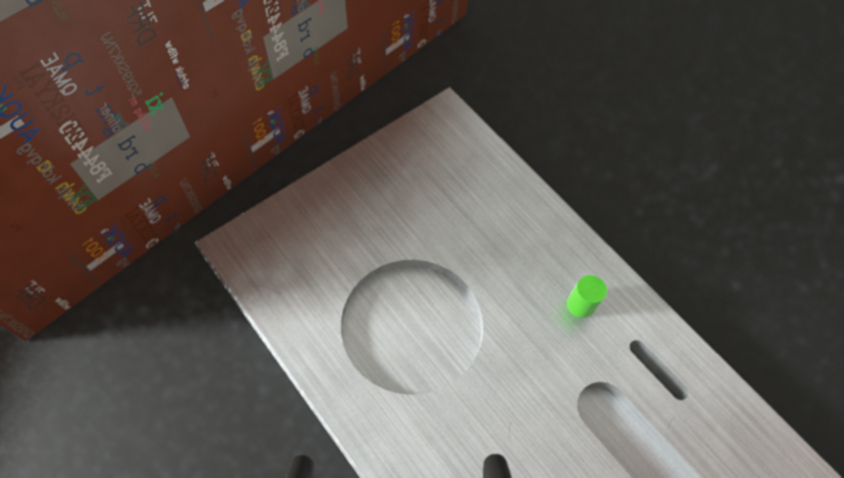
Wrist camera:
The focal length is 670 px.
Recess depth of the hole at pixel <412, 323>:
0.5 centimetres
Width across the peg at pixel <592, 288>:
0.9 centimetres
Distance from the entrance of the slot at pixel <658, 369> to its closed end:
0.8 centimetres
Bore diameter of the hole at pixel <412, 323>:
4.3 centimetres
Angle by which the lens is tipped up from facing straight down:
27°
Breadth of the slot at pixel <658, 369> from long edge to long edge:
0.5 centimetres
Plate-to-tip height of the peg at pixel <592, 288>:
1.3 centimetres
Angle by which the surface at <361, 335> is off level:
0°
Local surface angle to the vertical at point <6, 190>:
0°
